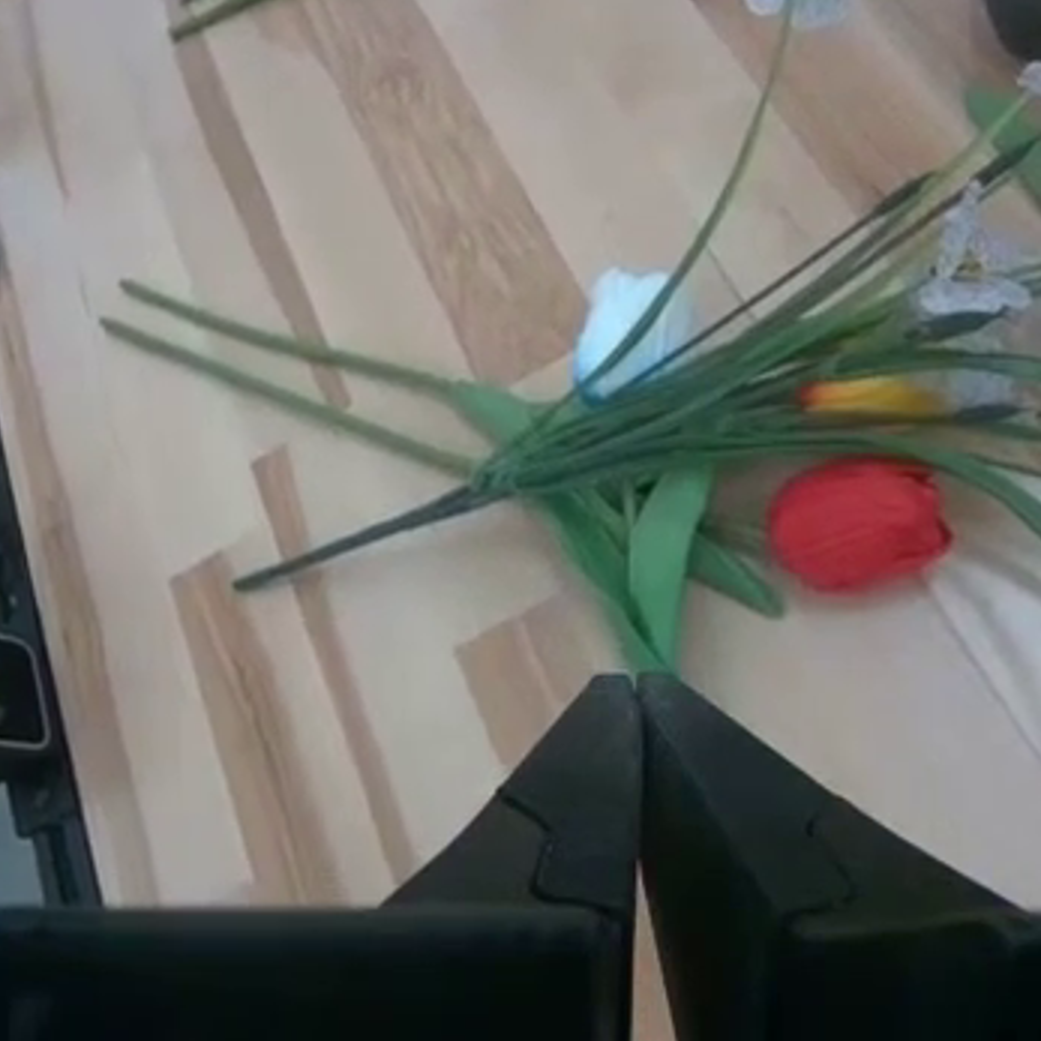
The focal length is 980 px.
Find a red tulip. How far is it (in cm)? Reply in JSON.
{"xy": [859, 535], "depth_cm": 25.5}
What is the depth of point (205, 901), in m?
0.308
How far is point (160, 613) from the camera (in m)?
0.347
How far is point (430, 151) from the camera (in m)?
0.377
